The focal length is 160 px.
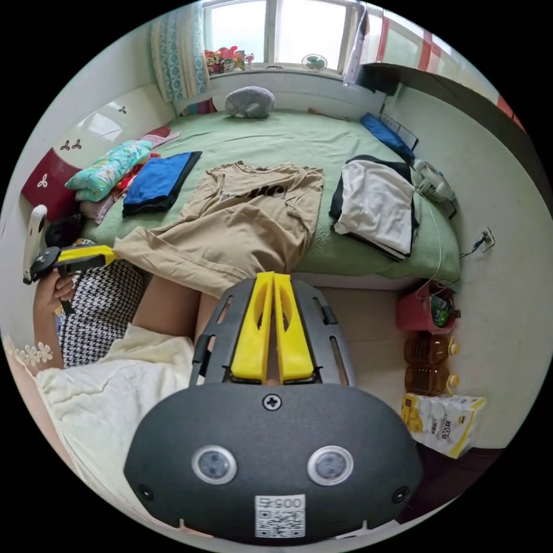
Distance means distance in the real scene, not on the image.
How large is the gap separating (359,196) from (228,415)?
484mm

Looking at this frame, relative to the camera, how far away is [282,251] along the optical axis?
449 mm

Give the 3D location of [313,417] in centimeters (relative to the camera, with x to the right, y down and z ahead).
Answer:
(1.1, 4.6, 4.1)

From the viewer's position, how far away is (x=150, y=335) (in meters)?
0.285

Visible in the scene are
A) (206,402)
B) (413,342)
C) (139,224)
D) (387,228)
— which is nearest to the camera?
(206,402)

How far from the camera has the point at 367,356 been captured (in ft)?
2.447

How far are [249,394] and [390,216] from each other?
1.710ft

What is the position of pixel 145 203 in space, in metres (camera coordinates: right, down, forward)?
(-0.509, -0.290, 0.448)

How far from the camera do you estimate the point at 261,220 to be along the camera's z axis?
43.4 cm

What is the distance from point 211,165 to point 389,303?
120.1cm

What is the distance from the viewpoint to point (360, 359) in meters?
0.740

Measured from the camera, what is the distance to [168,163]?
51.5 centimetres

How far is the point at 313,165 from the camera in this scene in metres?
0.553

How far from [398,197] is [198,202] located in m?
0.663

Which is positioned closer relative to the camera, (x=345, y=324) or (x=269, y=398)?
(x=269, y=398)

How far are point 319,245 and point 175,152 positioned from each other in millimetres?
983

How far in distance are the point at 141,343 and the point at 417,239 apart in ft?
2.887

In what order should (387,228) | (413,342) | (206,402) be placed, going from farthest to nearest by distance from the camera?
1. (413,342)
2. (387,228)
3. (206,402)

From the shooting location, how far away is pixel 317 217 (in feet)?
1.479

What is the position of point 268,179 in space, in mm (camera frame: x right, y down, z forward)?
(-35, -360, 517)

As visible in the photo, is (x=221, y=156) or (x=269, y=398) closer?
(x=269, y=398)

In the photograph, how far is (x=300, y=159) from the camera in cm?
57.2

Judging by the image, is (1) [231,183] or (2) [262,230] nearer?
(2) [262,230]
